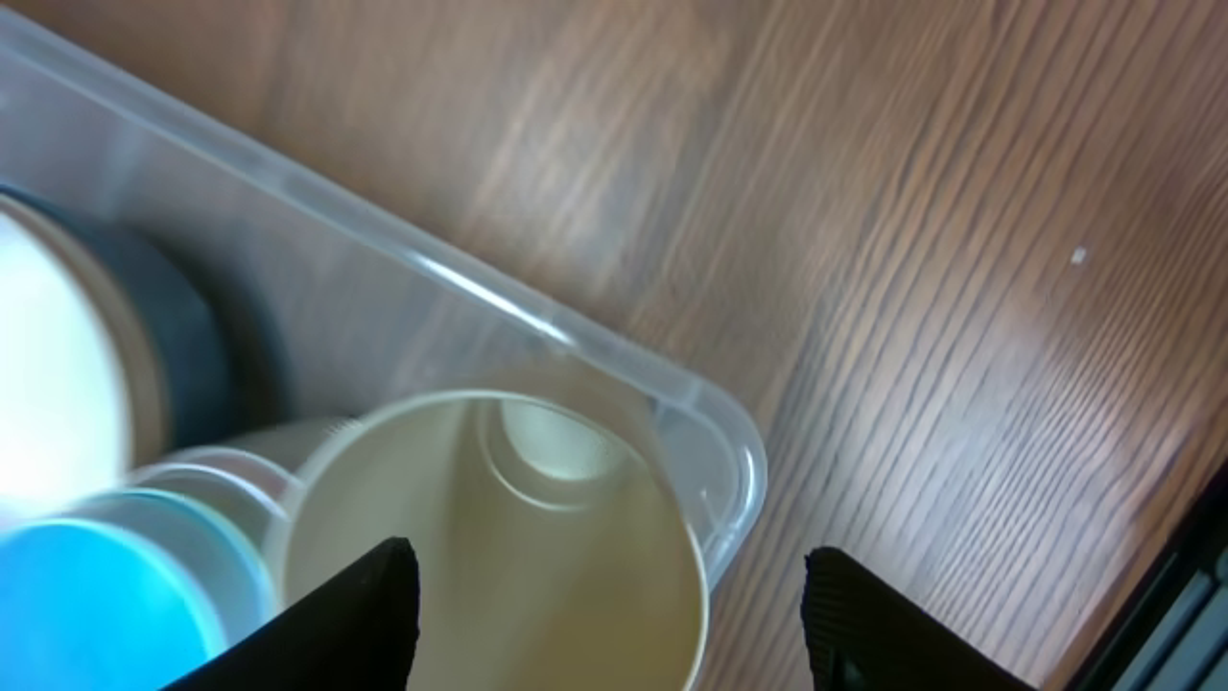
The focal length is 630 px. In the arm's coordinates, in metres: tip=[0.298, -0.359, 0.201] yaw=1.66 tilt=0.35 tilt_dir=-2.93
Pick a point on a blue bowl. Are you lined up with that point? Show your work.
Blue bowl: at (173, 308)
Spot straight below the gripper: (634, 372)
Error right in the image: about -0.180 m
Error up in the image: about 0.031 m
Image right, in the arm's axes = (cos(yaw), sin(yaw)) = (cos(1.66), sin(1.66)) = (-0.089, 0.996)
Image up, in the arm's axes = (-sin(yaw), cos(yaw)) = (-0.996, -0.089)
Move = error right * image right + error up * image up = -0.180 * (-0.089, 0.996) + 0.031 * (-0.996, -0.089) = (-0.015, -0.182) m
Target = tip + move = (0.298, -0.359) + (-0.015, -0.182) = (0.283, -0.541) m
Distance to move = sqrt((-0.015)^2 + (-0.182)^2) = 0.183 m
Lined up (within 0.02 m)? 0.183 >= 0.02, so no
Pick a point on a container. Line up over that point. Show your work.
Container: at (365, 309)
Spot straight below the gripper: (634, 372)
Error right in the image: about -0.129 m
Error up in the image: about 0.029 m
Image right, in the arm's axes = (cos(yaw), sin(yaw)) = (cos(1.66), sin(1.66)) = (-0.089, 0.996)
Image up, in the arm's axes = (-sin(yaw), cos(yaw)) = (-0.996, -0.089)
Move = error right * image right + error up * image up = -0.129 * (-0.089, 0.996) + 0.029 * (-0.996, -0.089) = (-0.017, -0.131) m
Target = tip + move = (0.298, -0.359) + (-0.017, -0.131) = (0.281, -0.490) m
Distance to move = sqrt((-0.017)^2 + (-0.131)^2) = 0.132 m
Lined up already (within 0.02 m)? 0.132 >= 0.02, so no
